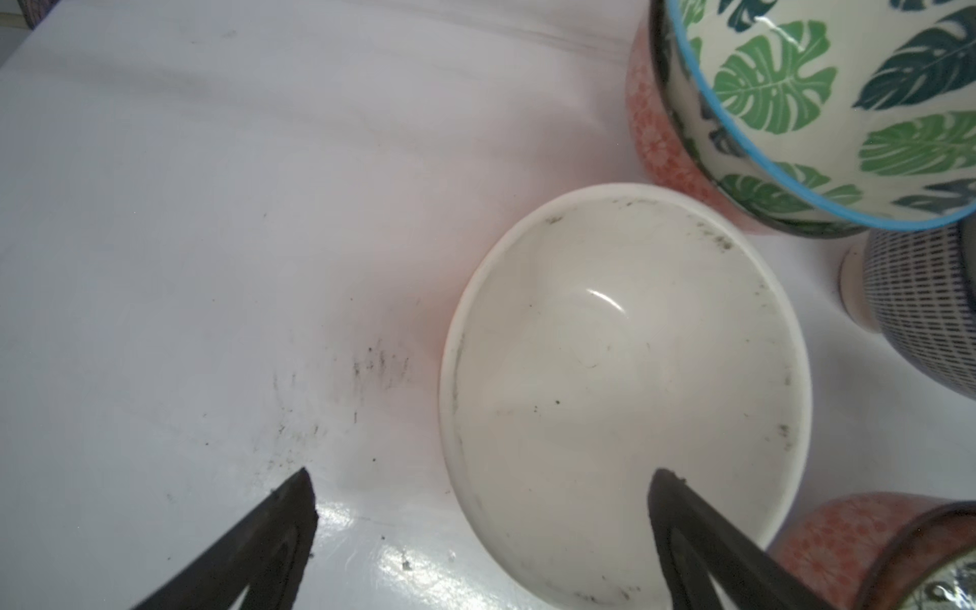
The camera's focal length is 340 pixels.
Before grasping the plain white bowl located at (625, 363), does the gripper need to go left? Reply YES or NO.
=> NO
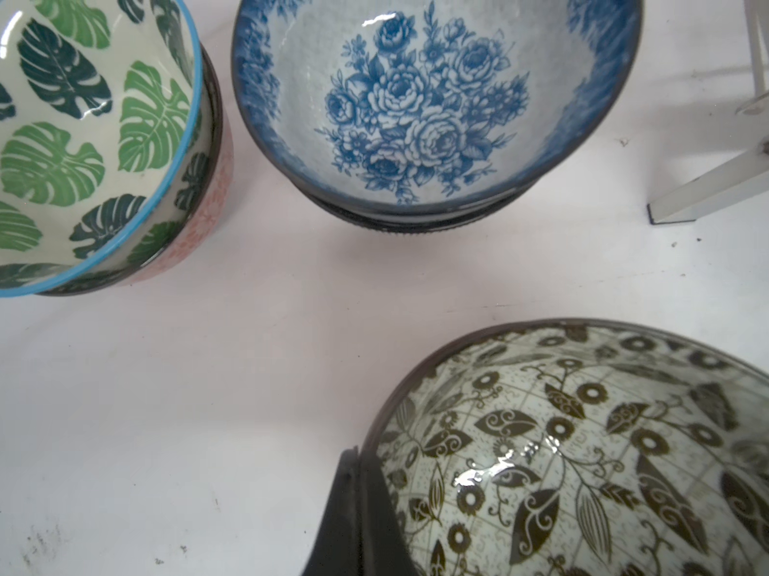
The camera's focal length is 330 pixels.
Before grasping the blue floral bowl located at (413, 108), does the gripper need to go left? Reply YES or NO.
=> NO
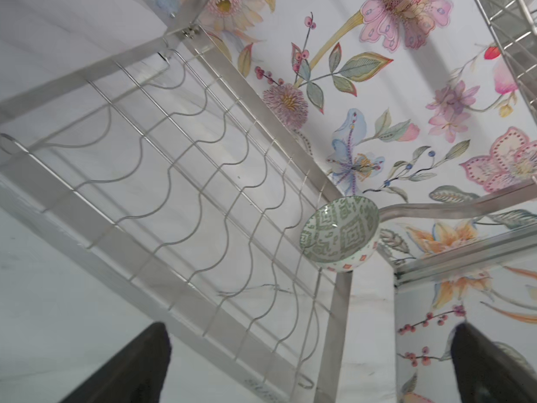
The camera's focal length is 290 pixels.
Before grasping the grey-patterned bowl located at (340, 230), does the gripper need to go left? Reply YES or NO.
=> NO
